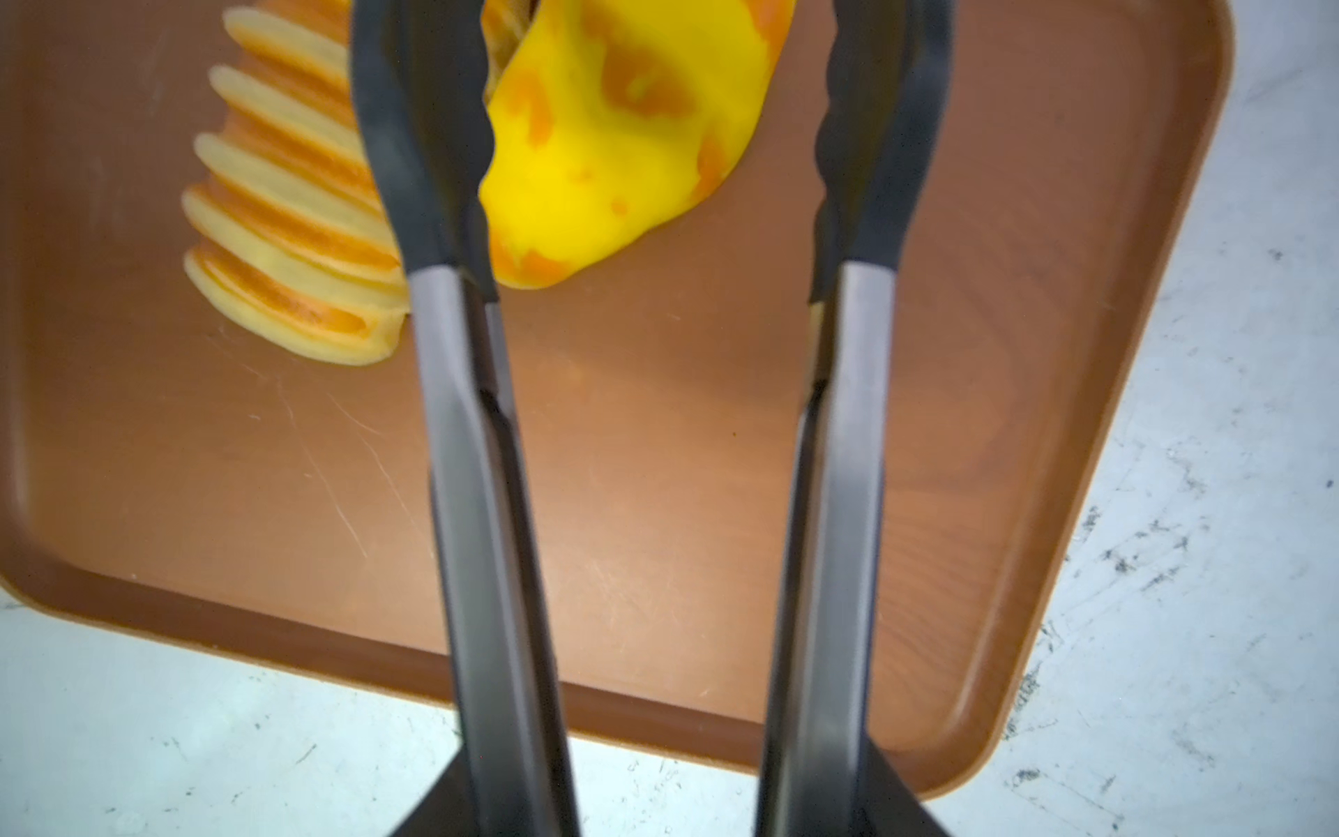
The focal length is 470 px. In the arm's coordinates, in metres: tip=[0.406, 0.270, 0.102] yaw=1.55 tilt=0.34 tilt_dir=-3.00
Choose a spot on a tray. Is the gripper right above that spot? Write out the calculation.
Tray: at (653, 449)
Spot straight below the gripper: (668, 526)
Gap right in the picture ≈ -0.006 m
Gap up in the picture ≈ 0.026 m
Picture right, in the arm's axes = (cos(yaw), sin(yaw)) = (cos(1.55), sin(1.55)) = (0.021, 1.000)
Picture up, in the arm's axes = (-sin(yaw), cos(yaw)) = (-1.000, 0.021)
Move = gap right × picture right + gap up × picture up = -0.006 × (0.021, 1.000) + 0.026 × (-1.000, 0.021) = (-0.026, -0.005) m
Target = tip + move = (0.406, 0.270) + (-0.026, -0.005) = (0.380, 0.265) m
Distance to move = √((-0.026)² + (-0.005)²) = 0.026 m
Lined up (within 0.02 m)? 0.026 ≥ 0.02, so no
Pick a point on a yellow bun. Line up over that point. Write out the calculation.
Yellow bun: at (623, 137)
Spot straight below the gripper: (668, 526)
Gap right in the picture ≈ -0.009 m
Gap up in the picture ≈ 0.109 m
Picture right, in the arm's axes = (cos(yaw), sin(yaw)) = (cos(1.55), sin(1.55)) = (0.021, 1.000)
Picture up, in the arm's axes = (-sin(yaw), cos(yaw)) = (-1.000, 0.021)
Move = gap right × picture right + gap up × picture up = -0.009 × (0.021, 1.000) + 0.109 × (-1.000, 0.021) = (-0.109, -0.007) m
Target = tip + move = (0.406, 0.270) + (-0.109, -0.007) = (0.297, 0.263) m
Distance to move = √((-0.109)² + (-0.007)²) = 0.109 m
Lined up already (within 0.02 m)? 0.109 ≥ 0.02, so no
